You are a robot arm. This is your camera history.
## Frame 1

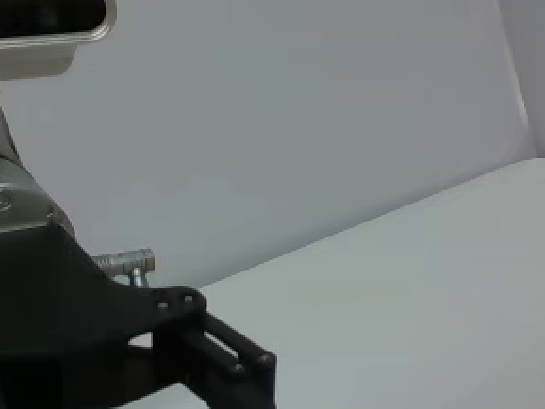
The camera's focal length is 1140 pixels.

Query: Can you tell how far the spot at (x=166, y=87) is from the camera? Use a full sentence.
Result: Measured from the camera, the spot at (x=166, y=87) is 0.867 meters away.
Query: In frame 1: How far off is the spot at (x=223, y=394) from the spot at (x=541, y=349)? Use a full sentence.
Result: The straight-line distance between the spot at (x=541, y=349) and the spot at (x=223, y=394) is 0.299 meters.
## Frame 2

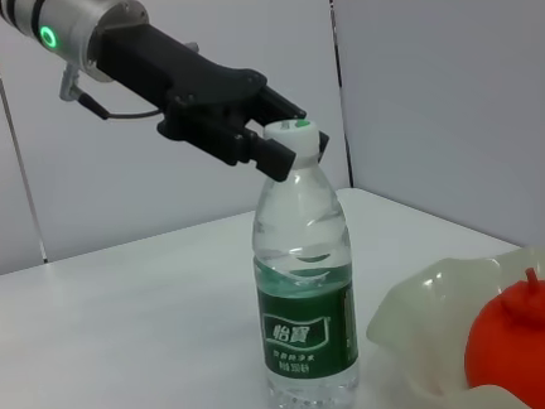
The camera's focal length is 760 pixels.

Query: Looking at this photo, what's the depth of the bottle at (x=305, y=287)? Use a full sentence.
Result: The bottle at (x=305, y=287) has a depth from the camera of 0.452 meters.
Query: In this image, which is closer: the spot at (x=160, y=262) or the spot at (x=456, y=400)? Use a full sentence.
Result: Between the spot at (x=160, y=262) and the spot at (x=456, y=400), the one that comes first in depth is the spot at (x=456, y=400).
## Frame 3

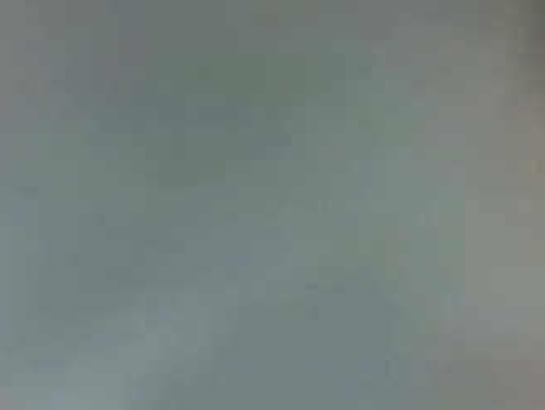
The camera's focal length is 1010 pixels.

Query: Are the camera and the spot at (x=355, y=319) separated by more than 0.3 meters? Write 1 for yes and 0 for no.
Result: 0
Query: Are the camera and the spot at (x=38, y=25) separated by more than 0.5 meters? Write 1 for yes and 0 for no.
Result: 0
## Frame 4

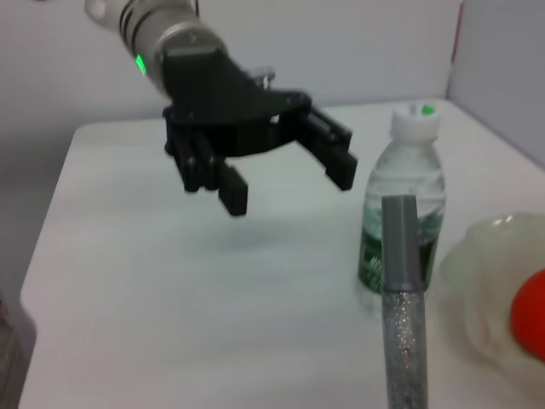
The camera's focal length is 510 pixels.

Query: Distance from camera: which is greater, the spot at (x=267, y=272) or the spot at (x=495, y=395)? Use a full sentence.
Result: Of the spot at (x=267, y=272) and the spot at (x=495, y=395), the more remote from the camera is the spot at (x=267, y=272).
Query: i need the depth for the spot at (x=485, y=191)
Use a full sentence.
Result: In this image, the depth of the spot at (x=485, y=191) is roughly 0.607 meters.
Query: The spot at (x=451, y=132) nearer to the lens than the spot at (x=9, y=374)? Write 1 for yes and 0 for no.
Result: 1
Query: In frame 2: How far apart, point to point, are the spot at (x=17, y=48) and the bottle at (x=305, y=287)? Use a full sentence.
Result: The bottle at (x=305, y=287) lies at a distance from the spot at (x=17, y=48) of about 0.514 meters.
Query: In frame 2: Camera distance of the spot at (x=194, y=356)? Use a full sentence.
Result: Relative to the camera, the spot at (x=194, y=356) sits at a depth of 0.599 meters.
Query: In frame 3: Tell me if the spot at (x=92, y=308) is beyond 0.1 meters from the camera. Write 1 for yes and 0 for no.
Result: 1
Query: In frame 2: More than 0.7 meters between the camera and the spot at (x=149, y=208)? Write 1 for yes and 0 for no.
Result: 1
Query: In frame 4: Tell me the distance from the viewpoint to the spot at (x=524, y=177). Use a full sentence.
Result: Relative to the camera, the spot at (x=524, y=177) sits at a depth of 0.639 meters.
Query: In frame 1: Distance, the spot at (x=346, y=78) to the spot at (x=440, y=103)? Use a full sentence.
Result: Between the spot at (x=346, y=78) and the spot at (x=440, y=103), the distance is 0.084 meters.
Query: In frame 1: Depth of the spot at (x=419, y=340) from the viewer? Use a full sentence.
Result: The camera's distance to the spot at (x=419, y=340) comes out to 0.680 meters.
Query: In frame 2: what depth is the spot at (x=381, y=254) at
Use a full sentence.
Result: The z-distance from the camera to the spot at (x=381, y=254) is 0.760 meters.
